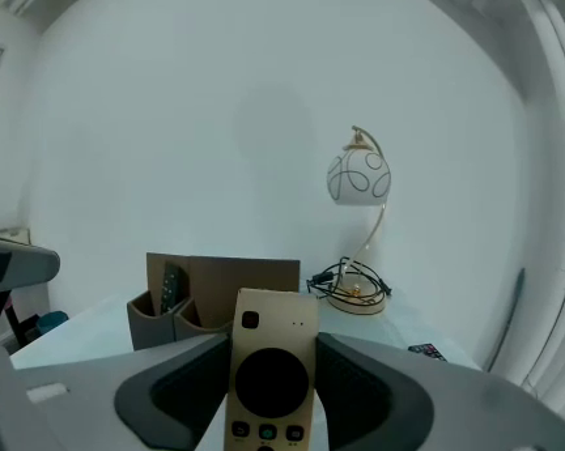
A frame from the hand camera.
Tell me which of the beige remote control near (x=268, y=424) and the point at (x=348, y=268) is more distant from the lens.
the point at (x=348, y=268)
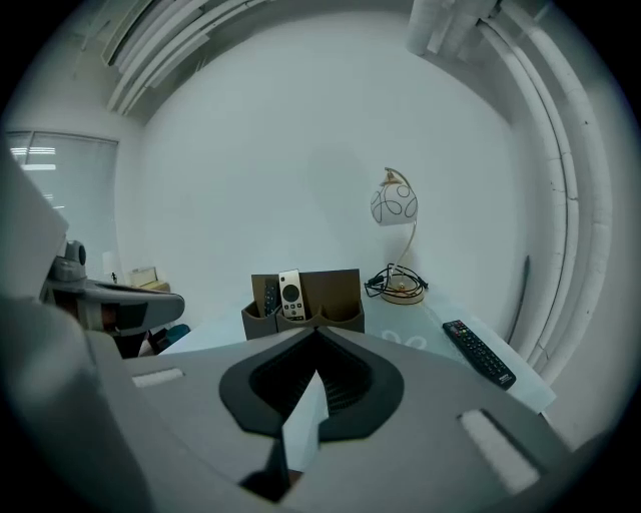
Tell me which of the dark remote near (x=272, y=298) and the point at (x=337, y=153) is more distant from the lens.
the point at (x=337, y=153)
